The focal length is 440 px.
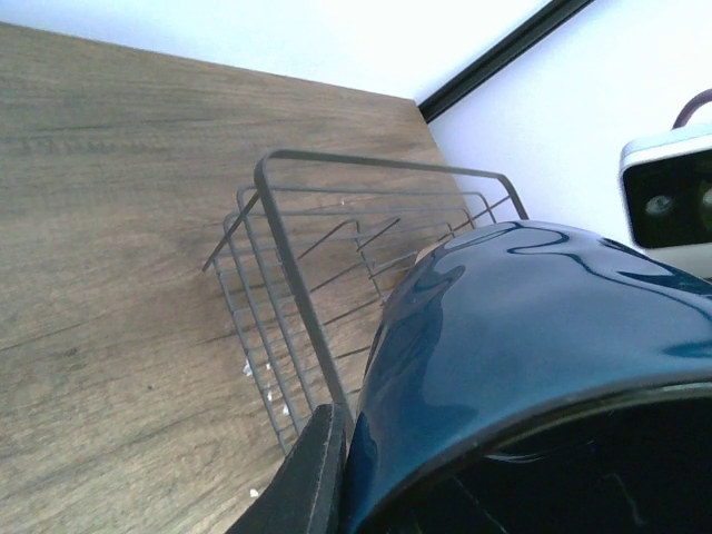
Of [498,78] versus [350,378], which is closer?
[350,378]

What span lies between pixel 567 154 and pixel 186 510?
0.671 m

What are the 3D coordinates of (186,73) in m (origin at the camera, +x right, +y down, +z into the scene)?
(-0.161, -0.182, 0.399)

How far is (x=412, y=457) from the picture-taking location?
0.065m

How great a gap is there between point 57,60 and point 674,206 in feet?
1.298

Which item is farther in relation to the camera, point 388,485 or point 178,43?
point 178,43

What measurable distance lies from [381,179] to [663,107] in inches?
15.78

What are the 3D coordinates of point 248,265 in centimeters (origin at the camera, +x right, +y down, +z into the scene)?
(-9.4, -0.5, 36.5)

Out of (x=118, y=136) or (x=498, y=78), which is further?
(x=498, y=78)

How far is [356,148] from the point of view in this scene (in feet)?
1.807

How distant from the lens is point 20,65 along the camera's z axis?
0.295 meters

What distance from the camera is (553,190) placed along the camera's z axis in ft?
2.264

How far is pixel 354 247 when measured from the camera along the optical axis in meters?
0.471

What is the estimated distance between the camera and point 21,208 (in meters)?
0.262

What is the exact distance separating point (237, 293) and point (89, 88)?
0.189 m

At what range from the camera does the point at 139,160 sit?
1.086 feet

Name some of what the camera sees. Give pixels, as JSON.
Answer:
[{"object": "wire rack", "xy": [333, 255]}, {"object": "mug", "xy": [534, 356]}]

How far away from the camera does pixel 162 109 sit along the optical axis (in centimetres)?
36.5
